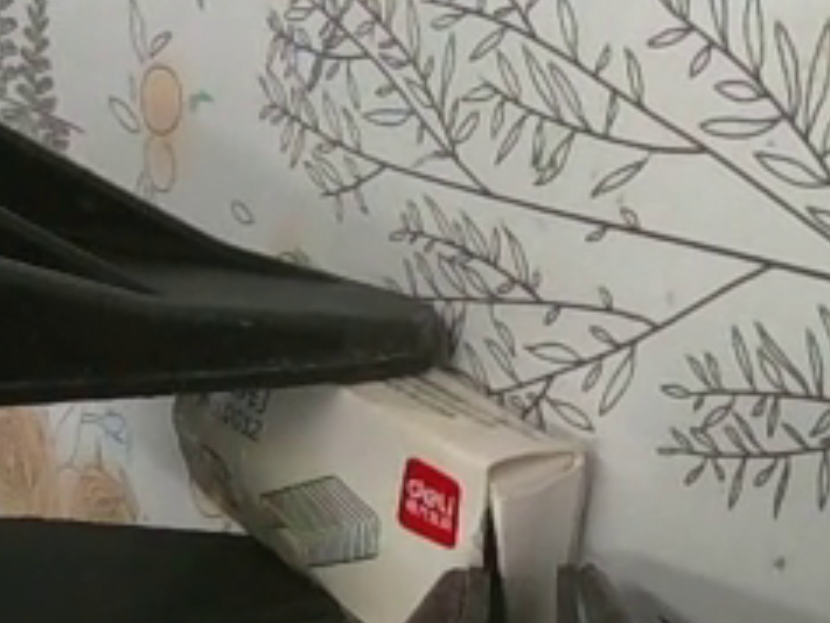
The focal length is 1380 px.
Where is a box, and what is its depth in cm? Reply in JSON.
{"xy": [390, 481], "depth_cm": 15.4}
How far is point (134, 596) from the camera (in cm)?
16.4
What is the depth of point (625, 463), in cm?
15.1
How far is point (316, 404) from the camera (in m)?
0.161
